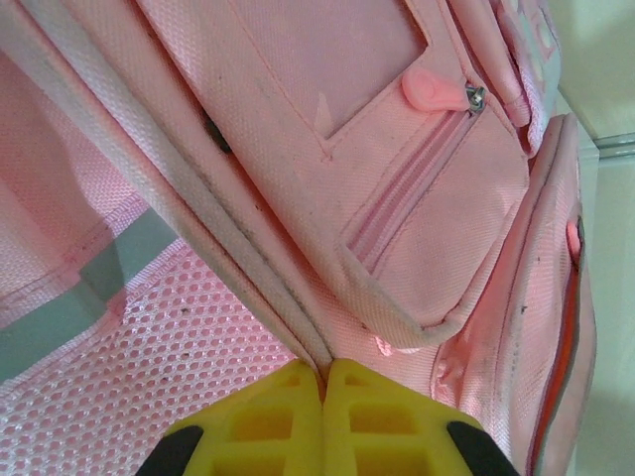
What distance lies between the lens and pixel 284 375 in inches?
3.24

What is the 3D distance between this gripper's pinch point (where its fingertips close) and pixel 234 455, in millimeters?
38

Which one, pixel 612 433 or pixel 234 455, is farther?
pixel 612 433

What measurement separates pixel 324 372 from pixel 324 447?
2.9 cm

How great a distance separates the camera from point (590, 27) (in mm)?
436

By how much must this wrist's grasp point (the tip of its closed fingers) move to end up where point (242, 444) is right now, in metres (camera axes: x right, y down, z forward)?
(-0.013, -0.003, -0.034)

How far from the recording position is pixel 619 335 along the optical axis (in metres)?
0.592

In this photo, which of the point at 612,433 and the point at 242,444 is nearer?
the point at 242,444

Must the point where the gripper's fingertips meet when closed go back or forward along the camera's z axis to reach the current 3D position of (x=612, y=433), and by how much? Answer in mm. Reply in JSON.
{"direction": "forward", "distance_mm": 477}

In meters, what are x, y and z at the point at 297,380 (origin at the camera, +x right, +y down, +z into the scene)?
(-0.004, 0.030, 0.080)

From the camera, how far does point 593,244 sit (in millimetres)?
645

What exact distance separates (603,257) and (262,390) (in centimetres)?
73.1

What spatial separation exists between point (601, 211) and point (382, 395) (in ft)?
2.433

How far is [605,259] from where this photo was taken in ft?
2.064

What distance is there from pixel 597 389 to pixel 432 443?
709 mm

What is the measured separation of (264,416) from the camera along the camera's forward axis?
0.236ft

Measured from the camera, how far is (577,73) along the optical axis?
511mm

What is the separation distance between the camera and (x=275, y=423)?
72 millimetres

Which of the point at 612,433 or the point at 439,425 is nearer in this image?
the point at 439,425

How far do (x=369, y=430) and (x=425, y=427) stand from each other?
13 millimetres

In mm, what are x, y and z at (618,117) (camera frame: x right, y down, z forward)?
(457, -180, 588)

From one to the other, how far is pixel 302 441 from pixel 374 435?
0.011 m

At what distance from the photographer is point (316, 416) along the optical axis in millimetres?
66

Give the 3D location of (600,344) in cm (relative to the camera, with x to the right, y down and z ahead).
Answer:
(44.3, 17.1, 60.6)
